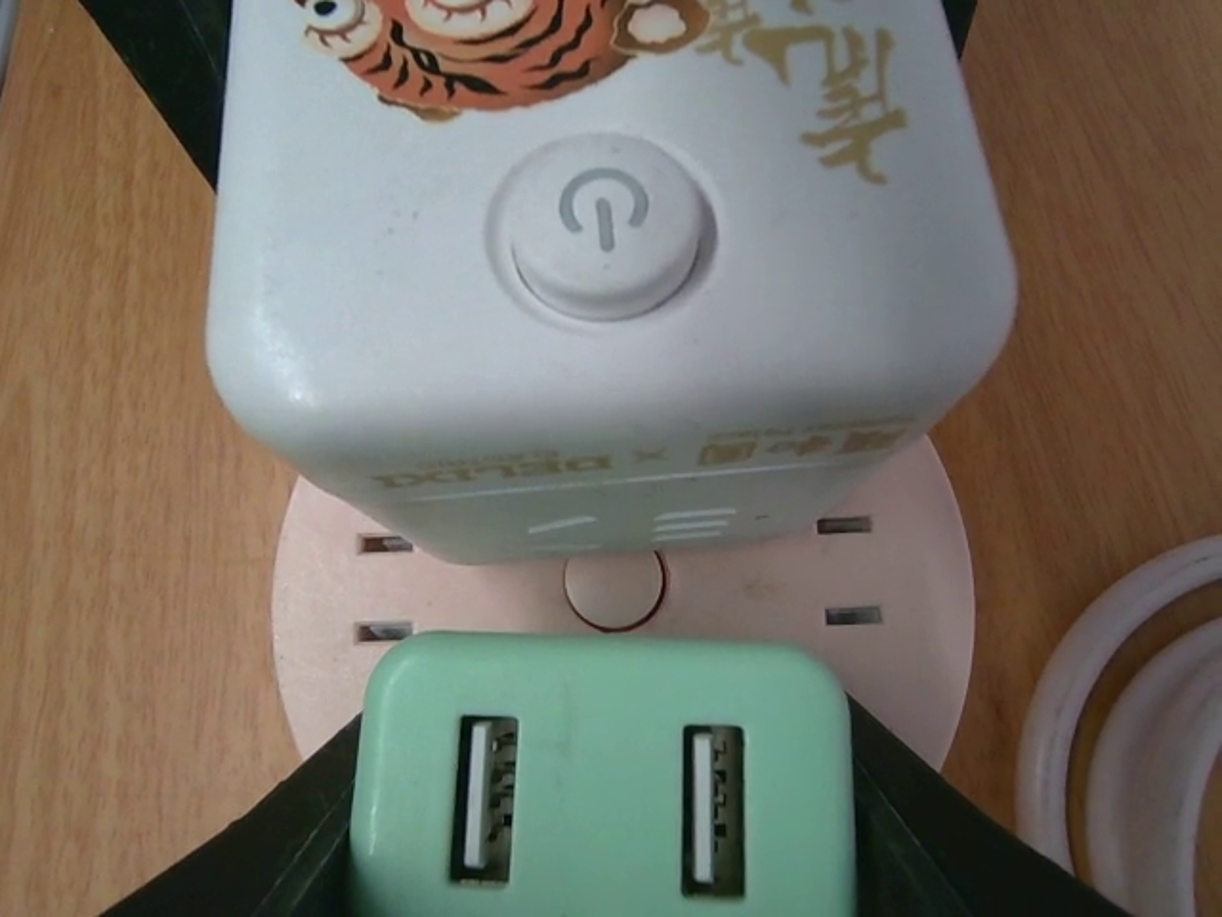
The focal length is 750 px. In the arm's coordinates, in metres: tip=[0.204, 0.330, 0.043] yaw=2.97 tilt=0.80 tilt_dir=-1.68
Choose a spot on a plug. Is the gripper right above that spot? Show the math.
Plug: pixel (545, 774)
Spot straight below the gripper: (610, 719)
Error right in the picture ≈ -0.002 m
Error up in the picture ≈ -0.004 m
Picture right, in the arm's axes = (cos(yaw), sin(yaw)) = (cos(2.97), sin(2.97)) = (-0.985, 0.171)
Picture up, in the arm's axes = (-sin(yaw), cos(yaw)) = (-0.171, -0.985)
Move = error right × picture right + error up × picture up = -0.002 × (-0.985, 0.171) + (-0.004) × (-0.171, -0.985) = (0.003, 0.004) m
Target = tip + move = (0.204, 0.330) + (0.003, 0.004) = (0.207, 0.334) m
Length of the move = √(0.003² + 0.004²) = 0.005 m
Lined up (within 0.02 m)? 0.005 < 0.02, so yes
